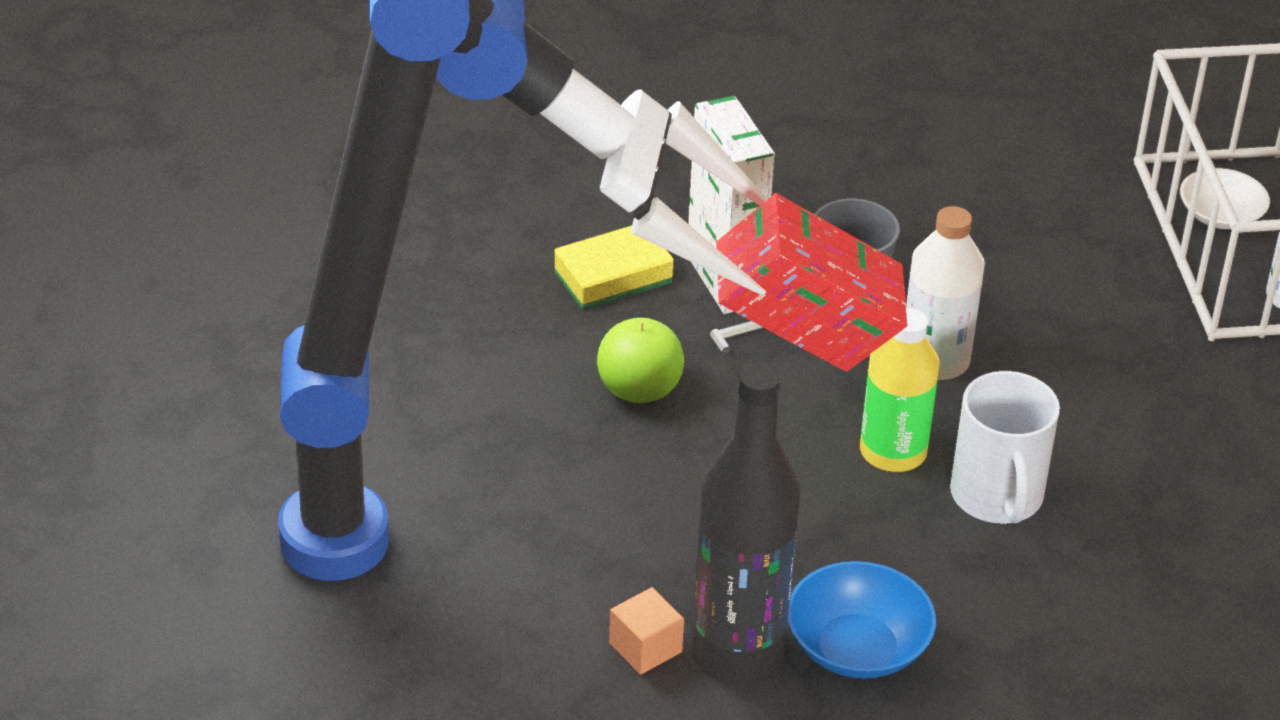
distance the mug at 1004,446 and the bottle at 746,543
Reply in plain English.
Straight line: 1.0 feet.
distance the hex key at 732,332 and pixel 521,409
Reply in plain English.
Straight line: 0.7 feet.
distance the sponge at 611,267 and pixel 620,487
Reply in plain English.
Straight line: 0.9 feet.
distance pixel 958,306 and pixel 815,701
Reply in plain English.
Straight line: 1.4 feet.
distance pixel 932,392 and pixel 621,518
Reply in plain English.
Straight line: 0.9 feet.
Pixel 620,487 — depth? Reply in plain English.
7.9 feet or so.
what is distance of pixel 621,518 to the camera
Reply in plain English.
I'd estimate 7.8 feet.
